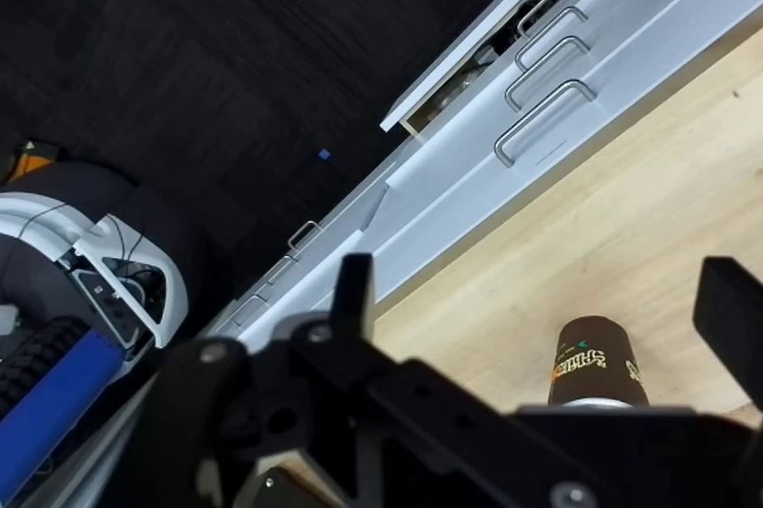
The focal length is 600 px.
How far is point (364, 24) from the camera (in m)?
1.300
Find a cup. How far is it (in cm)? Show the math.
Pixel: (598, 361)
Edge pixels: (554, 360), (635, 360)
Size in pixels = 635 − 554 = 81 px
Real size ≈ 6.4 cm
Distance = focal length × real size / size in pixels = 600 × 6.4 / 81 = 47.4 cm
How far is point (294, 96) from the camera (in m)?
1.424
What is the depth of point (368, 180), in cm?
141.1
